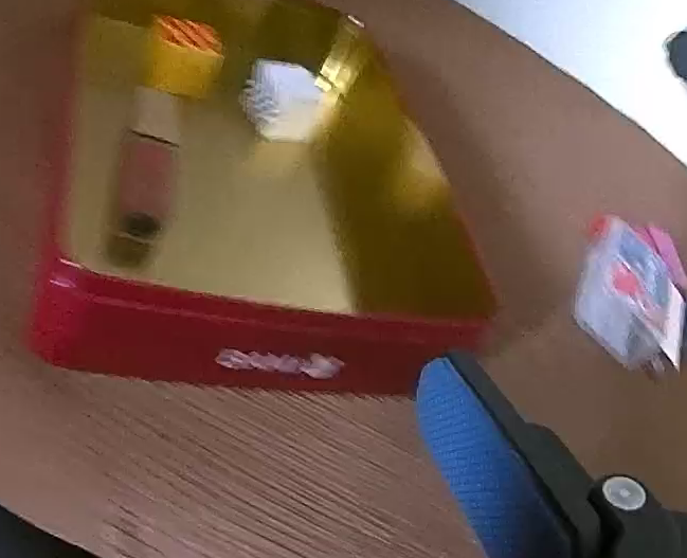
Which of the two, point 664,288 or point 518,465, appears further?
point 664,288

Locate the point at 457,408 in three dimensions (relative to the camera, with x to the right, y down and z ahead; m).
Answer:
(0.020, 0.022, 0.107)

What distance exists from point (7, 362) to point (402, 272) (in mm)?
205

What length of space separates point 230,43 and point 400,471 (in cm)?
28.5

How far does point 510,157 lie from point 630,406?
0.696 ft

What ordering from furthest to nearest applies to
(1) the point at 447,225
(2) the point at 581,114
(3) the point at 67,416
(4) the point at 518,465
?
(2) the point at 581,114 > (1) the point at 447,225 > (3) the point at 67,416 > (4) the point at 518,465

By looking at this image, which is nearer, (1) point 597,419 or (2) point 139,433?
(2) point 139,433

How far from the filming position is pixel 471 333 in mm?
290

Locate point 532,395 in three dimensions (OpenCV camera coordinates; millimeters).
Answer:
(109, 66, 355)

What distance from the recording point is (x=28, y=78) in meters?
0.31

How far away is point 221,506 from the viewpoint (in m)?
0.23

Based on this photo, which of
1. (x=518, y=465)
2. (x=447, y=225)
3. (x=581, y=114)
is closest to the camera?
(x=518, y=465)

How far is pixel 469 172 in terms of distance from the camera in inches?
17.99

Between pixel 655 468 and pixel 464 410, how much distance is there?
0.34m

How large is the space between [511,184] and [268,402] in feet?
0.93

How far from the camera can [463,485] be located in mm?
104

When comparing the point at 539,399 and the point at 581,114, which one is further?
the point at 581,114

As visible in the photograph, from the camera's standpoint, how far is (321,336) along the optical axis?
25.1 cm

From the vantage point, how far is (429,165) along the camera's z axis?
350 millimetres

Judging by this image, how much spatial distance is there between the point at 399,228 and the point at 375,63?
4.49 inches

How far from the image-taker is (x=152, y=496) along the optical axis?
0.723ft

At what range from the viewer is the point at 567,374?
381mm

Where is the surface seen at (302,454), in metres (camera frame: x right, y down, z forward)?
(-0.014, 0.072, 0.263)
